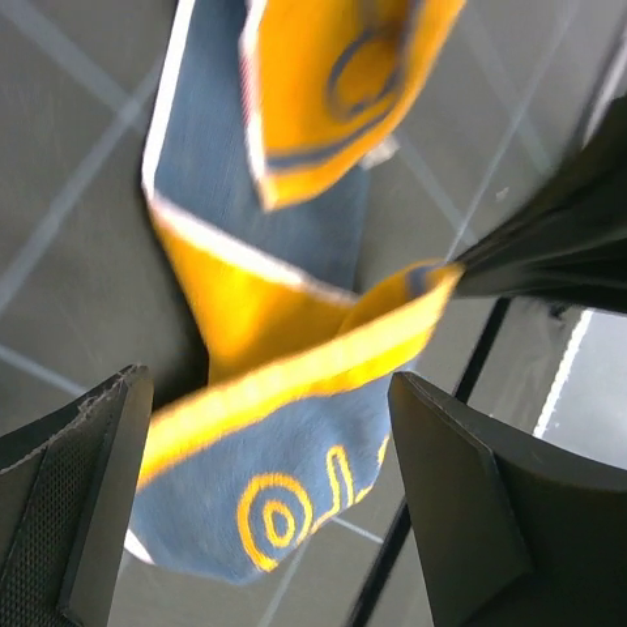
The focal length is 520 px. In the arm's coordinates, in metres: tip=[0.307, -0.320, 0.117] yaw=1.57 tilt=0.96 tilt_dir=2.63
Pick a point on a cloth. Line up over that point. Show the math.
Cloth: pixel (269, 451)
Going straight down, the gripper lands at: (144, 341)
Gap right in the image: about 0.047 m
Gap up in the image: about -0.052 m
Image right, in the arm's axes = (cos(yaw), sin(yaw)) = (cos(1.57), sin(1.57)) = (0.001, 1.000)
Image up, in the arm's axes = (-sin(yaw), cos(yaw)) = (-1.000, 0.001)
Move = gap right * image right + gap up * image up = 0.047 * (0.001, 1.000) + (-0.052) * (-1.000, 0.001) = (0.052, 0.047) m
Goal = tip + move = (0.307, -0.320) + (0.052, 0.047) = (0.359, -0.273) m
Distance to move = sqrt(0.052^2 + 0.047^2) = 0.070 m
Lined up already (within 0.02 m)? 0.070 >= 0.02, so no
